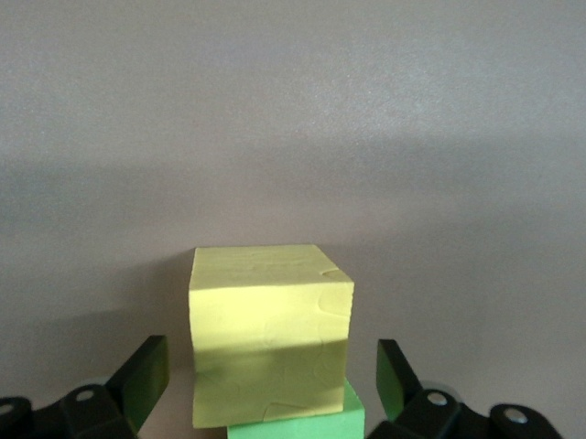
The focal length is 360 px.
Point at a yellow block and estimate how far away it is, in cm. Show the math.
Location: (271, 344)
Edge pixels: (191, 338), (348, 333)
Span in the image = √((348 − 191)² + (338 − 333)²) = 157 px
True span ≈ 5.8 cm
Distance from the camera = focal length × true span / span in the image = 360 × 5.8 / 157 = 13.3 cm
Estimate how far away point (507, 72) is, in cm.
19.7
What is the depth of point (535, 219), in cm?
22.2
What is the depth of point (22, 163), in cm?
15.7
